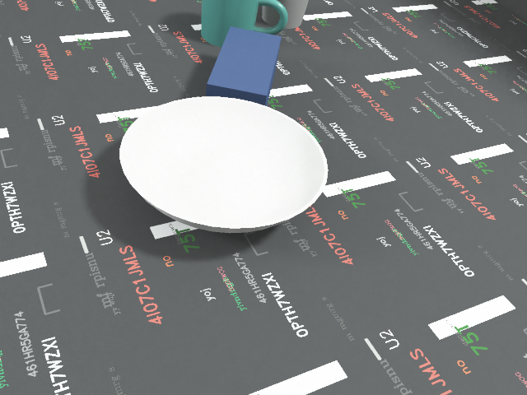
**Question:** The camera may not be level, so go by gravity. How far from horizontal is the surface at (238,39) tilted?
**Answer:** 0°.

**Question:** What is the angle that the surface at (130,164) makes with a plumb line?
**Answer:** 34°.

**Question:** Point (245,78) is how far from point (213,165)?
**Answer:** 107 millimetres.

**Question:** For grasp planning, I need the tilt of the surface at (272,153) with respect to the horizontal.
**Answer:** 38°.

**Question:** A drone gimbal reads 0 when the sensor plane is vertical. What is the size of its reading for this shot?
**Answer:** 42°.

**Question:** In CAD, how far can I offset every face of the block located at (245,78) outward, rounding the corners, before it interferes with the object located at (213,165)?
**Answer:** 11 millimetres.

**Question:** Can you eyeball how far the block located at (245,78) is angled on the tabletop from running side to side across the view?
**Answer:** 82°.

